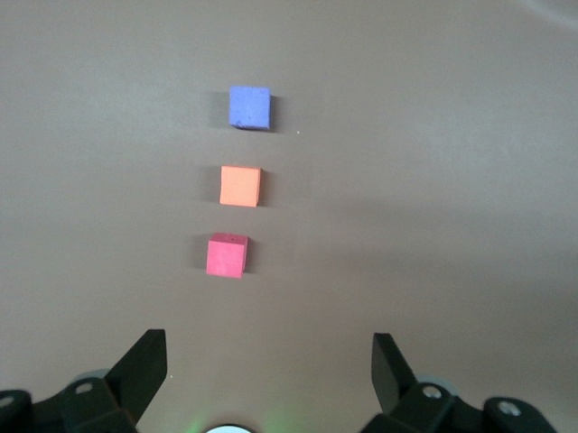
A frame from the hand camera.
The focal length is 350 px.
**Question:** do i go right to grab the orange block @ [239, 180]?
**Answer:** No.

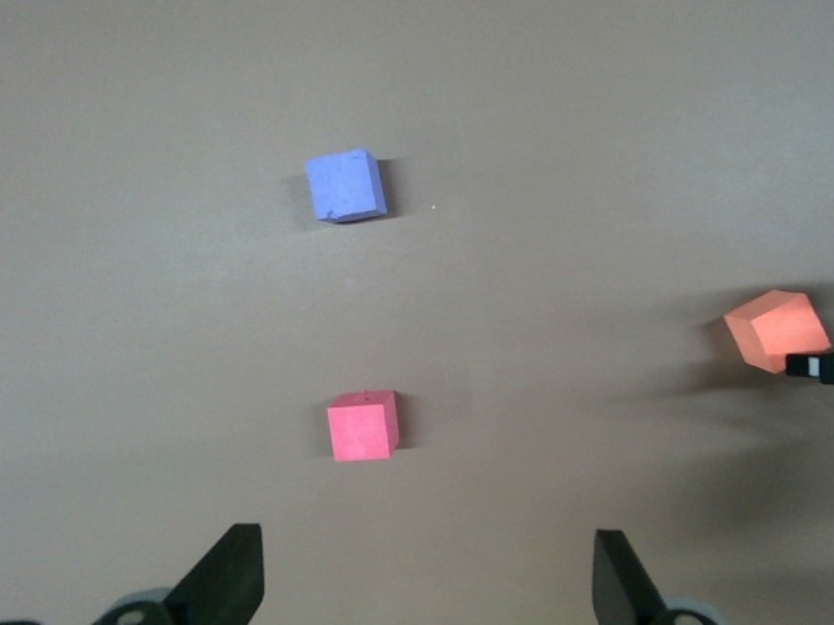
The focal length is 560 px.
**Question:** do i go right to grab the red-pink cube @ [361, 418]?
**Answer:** No.

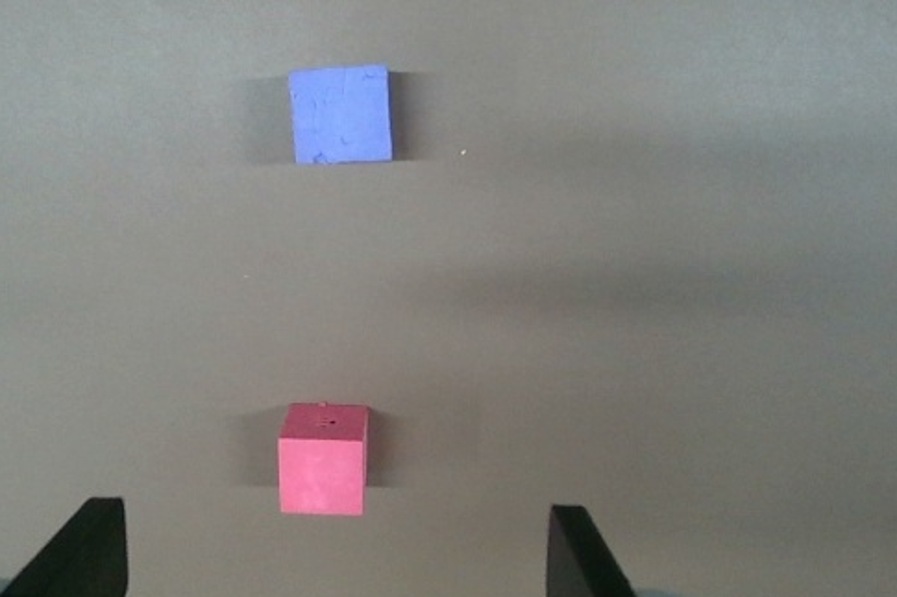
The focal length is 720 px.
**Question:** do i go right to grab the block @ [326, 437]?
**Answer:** No.

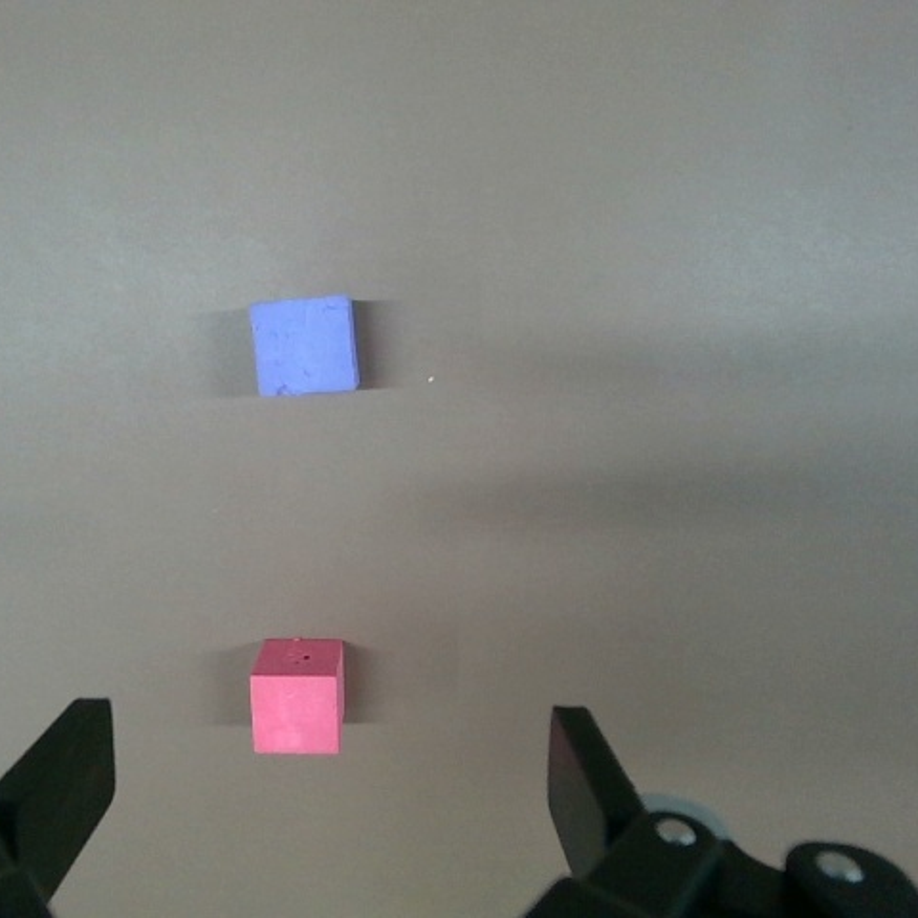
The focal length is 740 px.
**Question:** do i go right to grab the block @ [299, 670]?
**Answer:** No.

